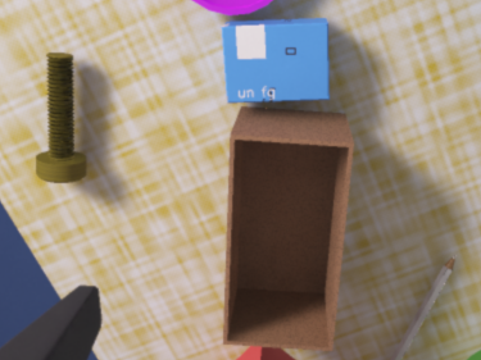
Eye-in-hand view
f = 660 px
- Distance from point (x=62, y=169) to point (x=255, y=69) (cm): 13.5 cm
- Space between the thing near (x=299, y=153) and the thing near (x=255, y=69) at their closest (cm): 0.9 cm
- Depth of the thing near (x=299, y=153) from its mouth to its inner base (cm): 6.8 cm
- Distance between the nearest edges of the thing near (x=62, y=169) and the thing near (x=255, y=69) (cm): 9.2 cm
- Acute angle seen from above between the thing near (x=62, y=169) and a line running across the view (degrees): 85°
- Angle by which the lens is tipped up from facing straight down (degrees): 20°
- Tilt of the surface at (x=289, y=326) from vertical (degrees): 0°
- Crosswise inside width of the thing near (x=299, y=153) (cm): 6.2 cm
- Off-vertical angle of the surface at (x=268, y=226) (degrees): 90°
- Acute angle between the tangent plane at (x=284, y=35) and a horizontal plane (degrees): 0°
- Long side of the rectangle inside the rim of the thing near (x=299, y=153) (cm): 12.6 cm
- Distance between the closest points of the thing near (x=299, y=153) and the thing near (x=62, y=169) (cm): 9.6 cm
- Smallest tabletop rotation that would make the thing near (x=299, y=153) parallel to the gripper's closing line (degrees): 88°
